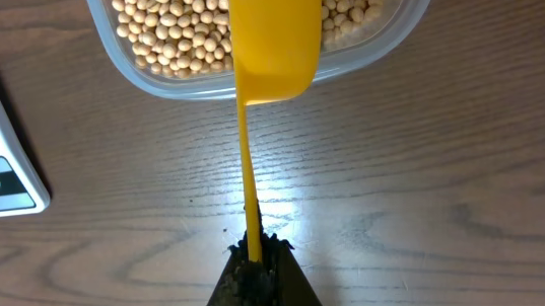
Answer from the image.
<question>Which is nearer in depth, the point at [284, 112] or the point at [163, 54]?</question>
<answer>the point at [163, 54]</answer>
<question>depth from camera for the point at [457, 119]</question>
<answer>22.9 centimetres</answer>
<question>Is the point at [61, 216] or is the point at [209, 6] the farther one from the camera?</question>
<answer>the point at [61, 216]</answer>
